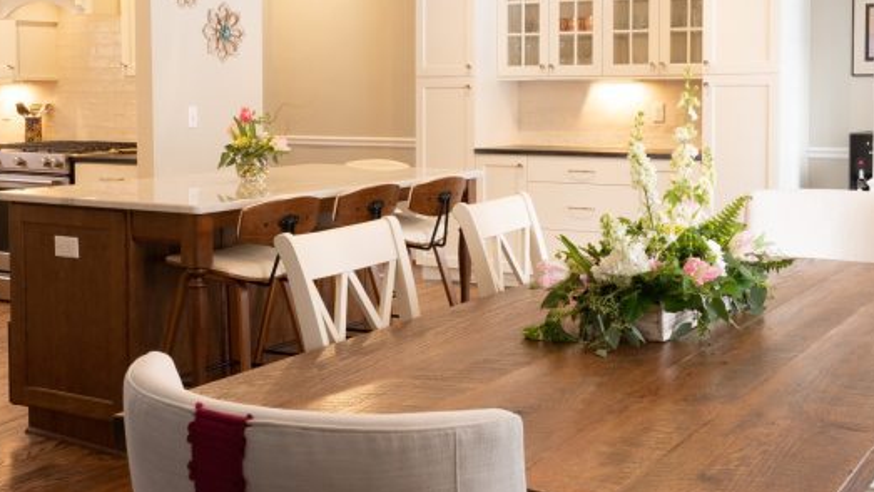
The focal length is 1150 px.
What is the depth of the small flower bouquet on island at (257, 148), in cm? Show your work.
Opposite edges: (270, 116), (232, 173)
Real size ≈ 26.3 cm
Apparent size = √((270 − 232)² + (173 − 116)²) = 69 px
Distance = focal length × real size / apparent size = 1150 × 26.3 / 69 = 438.3 cm
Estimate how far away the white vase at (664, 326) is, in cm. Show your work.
Opposite edges: (637, 325), (696, 326)
Real size ≈ 11.2 cm
Apparent size = √((696 − 637)² + (326 − 325)²) = 59 px
Distance = focal length × real size / apparent size = 1150 × 11.2 / 59 = 218.3 cm
